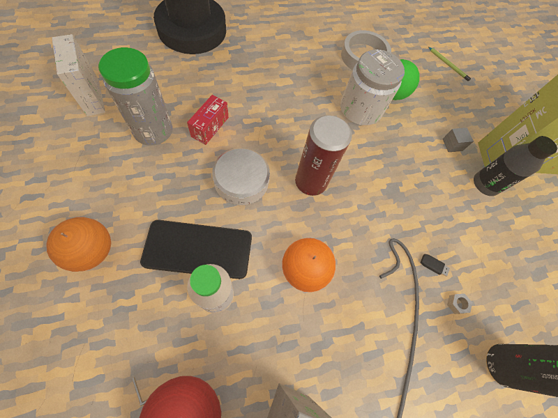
Query: i need the depth for the cube near <457, 139>
Result: Approximately 52.3 centimetres.
Query: Camera distance of the pen near <450, 64>?
Result: Approximately 62.8 centimetres.
Query: i need the depth for the nut near <464, 301>
Result: Approximately 43.6 centimetres.
Query: is the jar near <136, 95> further away than 20 centimetres from cam
Reply YES or NO.
Result: YES.
Query: Report the depth value at the spot at <57, 368>.
Result: Approximately 36.6 centimetres.
Query: How far apart, point to point, are the pen near <450, 64> and the jar near <136, 95>?
Result: Approximately 60.2 centimetres.
Query: Camera distance of the spot at <386, 73>?
Result: Approximately 47.0 centimetres.
Query: How far is the spot at <87, 209> from where the picture was taken?
Result: Approximately 44.5 centimetres.
